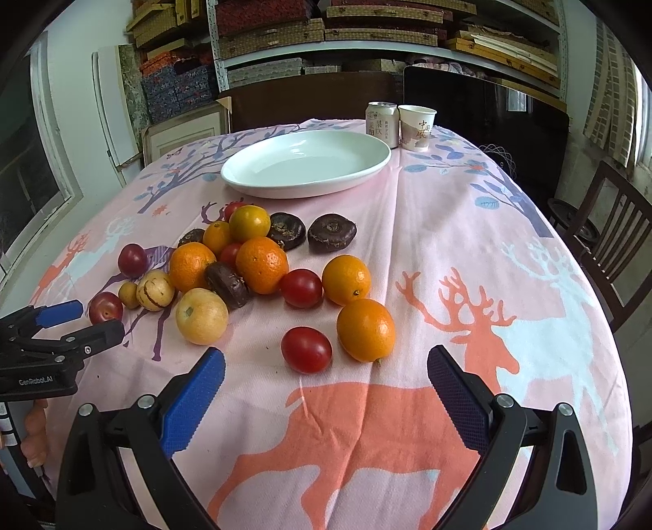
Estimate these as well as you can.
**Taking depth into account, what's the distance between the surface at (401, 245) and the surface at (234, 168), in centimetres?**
29.2 centimetres

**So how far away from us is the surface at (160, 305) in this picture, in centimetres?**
18.7 centimetres

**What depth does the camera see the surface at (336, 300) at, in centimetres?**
18.2 centimetres

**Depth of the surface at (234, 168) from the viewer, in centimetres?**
35.7 centimetres

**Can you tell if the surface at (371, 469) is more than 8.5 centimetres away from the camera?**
yes

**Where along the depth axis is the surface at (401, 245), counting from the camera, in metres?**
0.231 metres

